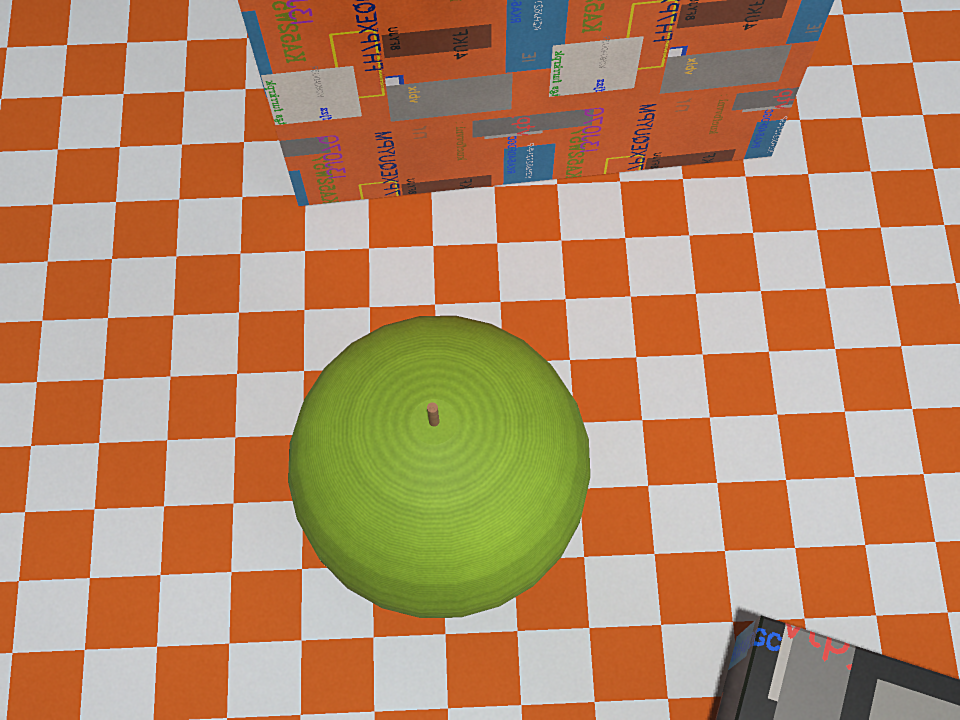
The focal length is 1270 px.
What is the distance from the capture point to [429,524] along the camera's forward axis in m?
0.299

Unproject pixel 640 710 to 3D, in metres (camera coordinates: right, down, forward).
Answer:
(0.044, 0.096, 0.348)

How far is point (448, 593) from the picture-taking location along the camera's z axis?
30.9 cm

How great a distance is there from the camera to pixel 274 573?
14.26 inches

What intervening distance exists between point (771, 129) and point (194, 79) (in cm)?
18.8

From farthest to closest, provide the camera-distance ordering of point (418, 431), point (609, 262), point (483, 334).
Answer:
point (609, 262) → point (483, 334) → point (418, 431)

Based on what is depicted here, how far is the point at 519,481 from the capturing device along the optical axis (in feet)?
0.993

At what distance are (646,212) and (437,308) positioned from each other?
0.241 ft

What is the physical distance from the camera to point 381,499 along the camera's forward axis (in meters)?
0.300

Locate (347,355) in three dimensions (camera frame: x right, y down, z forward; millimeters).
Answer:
(-34, -1, 322)

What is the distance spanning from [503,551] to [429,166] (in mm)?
137

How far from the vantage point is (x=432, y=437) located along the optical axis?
0.985 feet

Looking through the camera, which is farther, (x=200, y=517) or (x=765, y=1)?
(x=200, y=517)

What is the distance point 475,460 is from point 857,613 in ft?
0.427

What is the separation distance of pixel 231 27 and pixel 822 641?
273 mm

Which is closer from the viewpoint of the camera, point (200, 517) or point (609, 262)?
point (200, 517)

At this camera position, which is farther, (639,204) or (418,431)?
(639,204)

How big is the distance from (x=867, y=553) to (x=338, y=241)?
0.184m

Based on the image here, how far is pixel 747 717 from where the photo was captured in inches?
12.31

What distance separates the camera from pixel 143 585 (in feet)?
1.186

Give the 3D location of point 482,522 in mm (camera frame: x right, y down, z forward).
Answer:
(1, 38, 300)

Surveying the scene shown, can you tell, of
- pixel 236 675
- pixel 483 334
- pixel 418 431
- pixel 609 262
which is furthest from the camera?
pixel 609 262

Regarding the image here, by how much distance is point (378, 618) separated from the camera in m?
0.357
